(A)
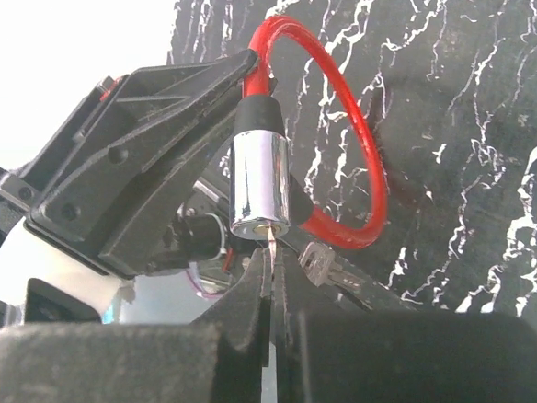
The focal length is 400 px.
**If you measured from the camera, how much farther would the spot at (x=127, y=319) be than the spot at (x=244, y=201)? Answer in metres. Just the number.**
0.715

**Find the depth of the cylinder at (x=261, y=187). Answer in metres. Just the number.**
0.151

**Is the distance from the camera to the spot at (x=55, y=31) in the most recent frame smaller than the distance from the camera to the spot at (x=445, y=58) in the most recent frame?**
no

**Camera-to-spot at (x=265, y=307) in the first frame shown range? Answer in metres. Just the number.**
0.088

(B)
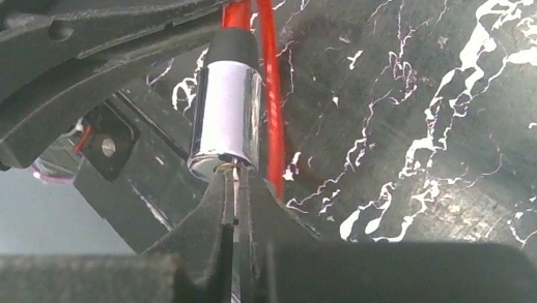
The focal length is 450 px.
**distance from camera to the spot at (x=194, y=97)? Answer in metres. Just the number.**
0.425

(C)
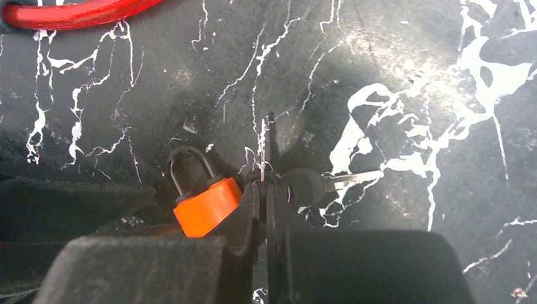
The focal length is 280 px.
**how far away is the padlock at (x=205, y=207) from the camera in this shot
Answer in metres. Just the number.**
0.153

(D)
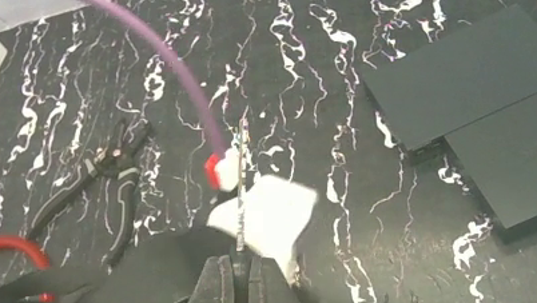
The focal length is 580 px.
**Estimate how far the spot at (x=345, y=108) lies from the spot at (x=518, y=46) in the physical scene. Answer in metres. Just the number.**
0.163

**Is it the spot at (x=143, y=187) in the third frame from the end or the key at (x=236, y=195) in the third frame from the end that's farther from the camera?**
spot at (x=143, y=187) in the third frame from the end

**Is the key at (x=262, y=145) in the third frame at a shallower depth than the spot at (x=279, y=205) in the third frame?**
no

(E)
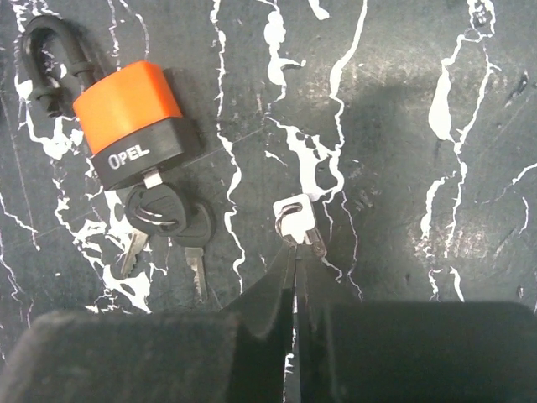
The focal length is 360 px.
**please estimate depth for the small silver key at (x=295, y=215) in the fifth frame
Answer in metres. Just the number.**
0.163

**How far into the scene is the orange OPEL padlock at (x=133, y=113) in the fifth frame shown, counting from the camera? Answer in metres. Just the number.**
0.151

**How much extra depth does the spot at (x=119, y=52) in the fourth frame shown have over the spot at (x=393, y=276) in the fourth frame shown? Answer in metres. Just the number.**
0.257

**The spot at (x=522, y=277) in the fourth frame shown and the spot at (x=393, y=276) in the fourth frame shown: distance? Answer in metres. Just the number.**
0.096

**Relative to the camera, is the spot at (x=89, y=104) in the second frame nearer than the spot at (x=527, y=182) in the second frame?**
yes

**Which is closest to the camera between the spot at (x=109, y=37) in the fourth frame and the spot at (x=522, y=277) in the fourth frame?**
spot at (x=522, y=277) in the fourth frame

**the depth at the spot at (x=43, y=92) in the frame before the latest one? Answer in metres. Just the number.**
0.723

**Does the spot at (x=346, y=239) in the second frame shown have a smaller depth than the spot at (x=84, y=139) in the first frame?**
no

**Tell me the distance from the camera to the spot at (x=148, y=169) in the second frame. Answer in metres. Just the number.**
0.461

